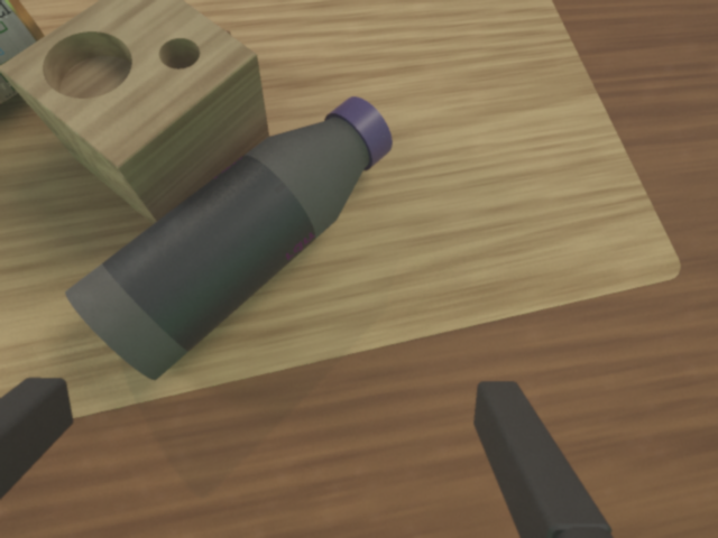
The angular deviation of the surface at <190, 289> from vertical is 55 degrees.
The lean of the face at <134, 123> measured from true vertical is 90 degrees.
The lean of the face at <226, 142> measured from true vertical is 0 degrees.
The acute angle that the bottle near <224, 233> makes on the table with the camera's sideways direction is 46 degrees.
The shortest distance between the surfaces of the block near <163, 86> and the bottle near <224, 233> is 7 mm.
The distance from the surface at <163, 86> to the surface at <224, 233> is 58 mm.
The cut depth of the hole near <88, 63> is 12 mm.
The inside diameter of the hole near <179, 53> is 15 mm.
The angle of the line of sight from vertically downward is 20 degrees.
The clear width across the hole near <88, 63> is 30 mm.
